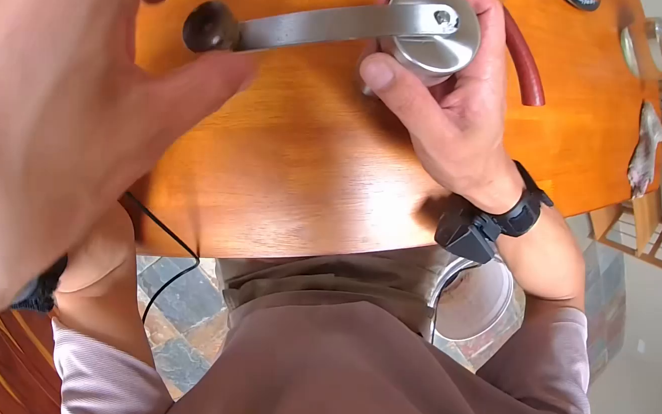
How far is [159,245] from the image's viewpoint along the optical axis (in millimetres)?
269

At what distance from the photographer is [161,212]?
0.25 meters

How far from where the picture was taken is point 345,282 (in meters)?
0.46

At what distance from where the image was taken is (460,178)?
17.7cm

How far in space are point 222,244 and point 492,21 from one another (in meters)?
0.27

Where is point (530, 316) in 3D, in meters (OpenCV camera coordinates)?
(0.222, 0.131, 0.277)

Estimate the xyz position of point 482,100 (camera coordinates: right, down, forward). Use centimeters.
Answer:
(8.1, -5.3, 14.2)

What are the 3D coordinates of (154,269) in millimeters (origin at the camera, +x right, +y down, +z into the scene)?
(-673, 264, 1040)

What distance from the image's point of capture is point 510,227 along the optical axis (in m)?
0.21

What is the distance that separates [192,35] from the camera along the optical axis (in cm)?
10.4

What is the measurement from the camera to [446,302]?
1.01 meters

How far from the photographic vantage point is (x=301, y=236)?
274 mm

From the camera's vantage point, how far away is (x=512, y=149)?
0.898 ft
